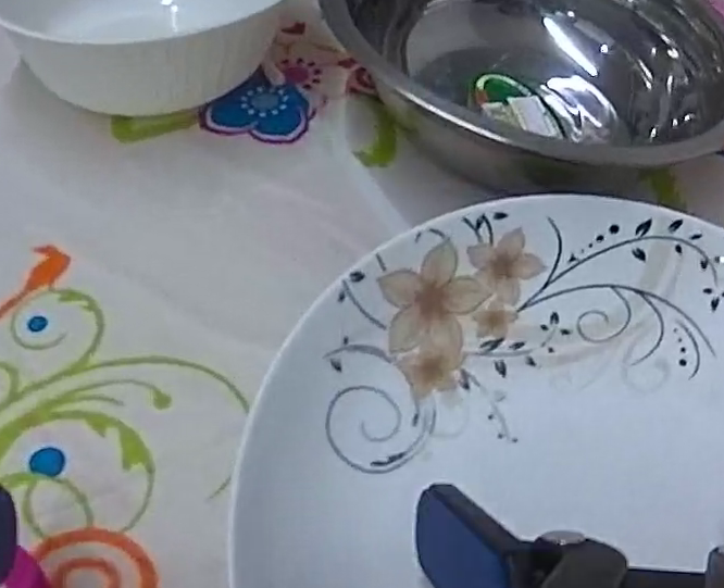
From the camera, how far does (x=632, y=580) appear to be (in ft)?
0.320

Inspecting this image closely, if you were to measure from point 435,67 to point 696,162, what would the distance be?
10.0cm

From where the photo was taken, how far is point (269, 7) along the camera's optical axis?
223 millimetres

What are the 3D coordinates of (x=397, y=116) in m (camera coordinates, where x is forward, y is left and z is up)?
(0.240, -0.011, 0.053)

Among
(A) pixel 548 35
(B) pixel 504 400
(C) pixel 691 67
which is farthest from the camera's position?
(A) pixel 548 35

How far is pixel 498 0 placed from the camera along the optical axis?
0.899 ft

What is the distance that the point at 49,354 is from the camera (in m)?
0.198

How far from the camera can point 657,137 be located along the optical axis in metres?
0.245

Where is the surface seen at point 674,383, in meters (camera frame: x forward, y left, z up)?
(0.203, -0.084, -0.023)

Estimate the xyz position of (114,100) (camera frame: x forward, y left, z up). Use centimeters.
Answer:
(23.9, 7.6, 6.1)

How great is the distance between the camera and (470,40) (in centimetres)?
27.2

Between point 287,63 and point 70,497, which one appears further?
point 287,63

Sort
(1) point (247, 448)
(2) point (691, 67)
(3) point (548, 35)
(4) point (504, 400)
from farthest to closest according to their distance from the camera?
(3) point (548, 35) > (2) point (691, 67) > (4) point (504, 400) > (1) point (247, 448)

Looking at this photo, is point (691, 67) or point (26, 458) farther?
point (691, 67)

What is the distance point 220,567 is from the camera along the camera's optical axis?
0.555ft

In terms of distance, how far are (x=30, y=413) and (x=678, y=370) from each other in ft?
0.550

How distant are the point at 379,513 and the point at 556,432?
50 millimetres

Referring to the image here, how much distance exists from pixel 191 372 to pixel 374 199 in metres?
0.079

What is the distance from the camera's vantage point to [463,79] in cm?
27.2

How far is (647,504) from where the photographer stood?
0.611 feet

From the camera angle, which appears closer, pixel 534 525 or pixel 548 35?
pixel 534 525

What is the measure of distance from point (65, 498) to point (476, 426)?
98mm

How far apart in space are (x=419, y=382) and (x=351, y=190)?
75 mm
